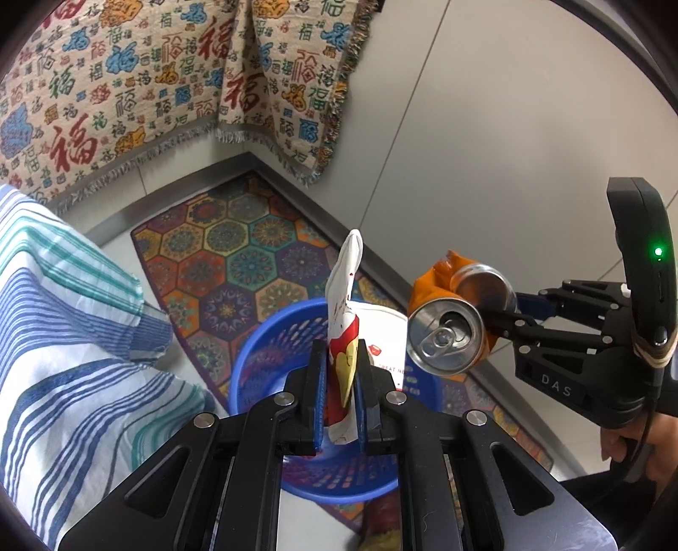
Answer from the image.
The spot at (160, 235) is farther from the camera than the flattened white paper wrapper at pixel (343, 335) by 50.0 centimetres.
The depth of the blue perforated basket at pixel (271, 339) is 31.8 centimetres.
Going straight from the spot at (148, 171) to the flattened white paper wrapper at pixel (343, 335) covers 69.4 centimetres.
Between the spot at (429, 377) and the spot at (148, 171), the one more in the foreground is the spot at (429, 377).
Between the spot at (174, 309) and the spot at (250, 383), the one lying at greater depth is the spot at (174, 309).
The 3D distance between the blue perforated basket at pixel (271, 339) and the spot at (174, 309) comes to 34.7 centimetres.
